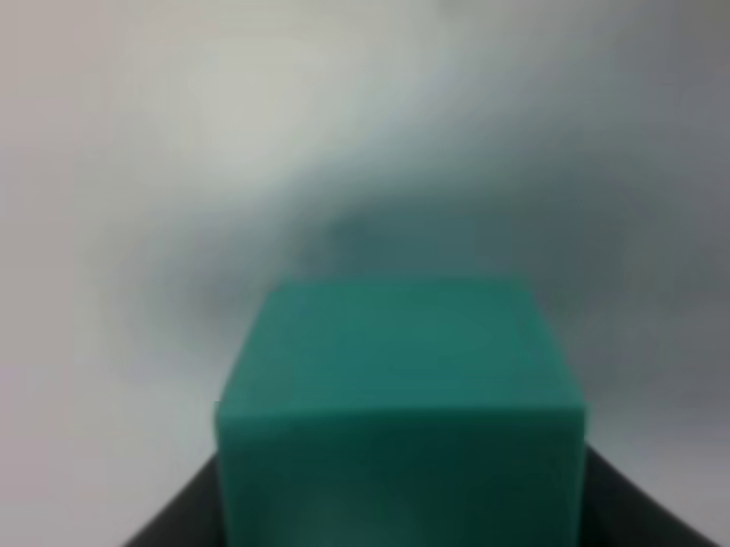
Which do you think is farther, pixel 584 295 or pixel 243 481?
pixel 584 295

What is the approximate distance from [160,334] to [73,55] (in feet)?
0.171

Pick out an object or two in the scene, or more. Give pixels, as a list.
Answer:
- teal-green cube [399, 388]

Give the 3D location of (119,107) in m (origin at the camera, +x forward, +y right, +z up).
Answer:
(0.117, -0.042, 0.028)

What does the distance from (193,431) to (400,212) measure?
0.208 feet

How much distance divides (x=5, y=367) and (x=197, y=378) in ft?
0.127

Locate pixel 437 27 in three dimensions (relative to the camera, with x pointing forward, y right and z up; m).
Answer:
(0.109, 0.011, 0.039)

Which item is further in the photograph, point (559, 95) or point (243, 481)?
point (559, 95)

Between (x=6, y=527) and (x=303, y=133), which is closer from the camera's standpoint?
(x=303, y=133)

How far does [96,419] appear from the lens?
14.3 centimetres

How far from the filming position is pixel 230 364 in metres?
0.136

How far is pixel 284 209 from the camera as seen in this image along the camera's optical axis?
4.83 inches

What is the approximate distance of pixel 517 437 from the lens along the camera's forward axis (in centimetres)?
7.6

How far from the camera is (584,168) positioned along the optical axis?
4.60 inches

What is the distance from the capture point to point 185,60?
11.3 centimetres

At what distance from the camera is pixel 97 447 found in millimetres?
146

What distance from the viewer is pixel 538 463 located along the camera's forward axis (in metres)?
0.077

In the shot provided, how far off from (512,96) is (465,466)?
0.207ft
